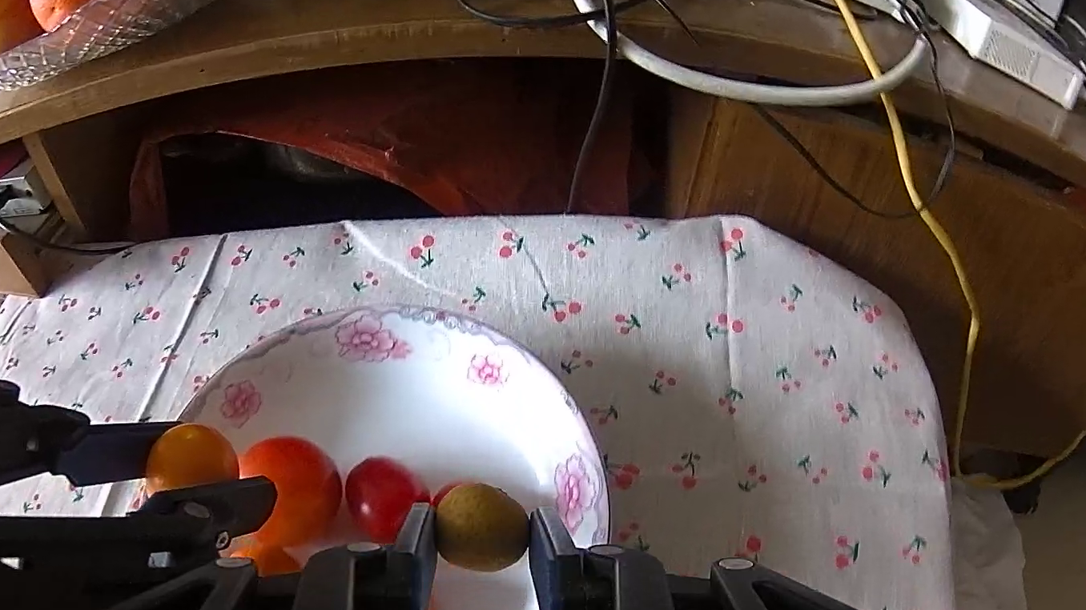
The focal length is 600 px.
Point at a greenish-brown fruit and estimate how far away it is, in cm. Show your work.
Pixel: (482, 527)
Opposite edges: (477, 483), (482, 572)
Apparent size = sqrt((482 - 477)**2 + (572 - 483)**2) = 89 px
Actual size ~ 2.2 cm
Depth = focal length * actual size / apparent size = 600 * 2.2 / 89 = 14.8 cm
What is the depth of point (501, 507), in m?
0.141
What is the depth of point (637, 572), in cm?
9.0
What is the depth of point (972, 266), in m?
0.247
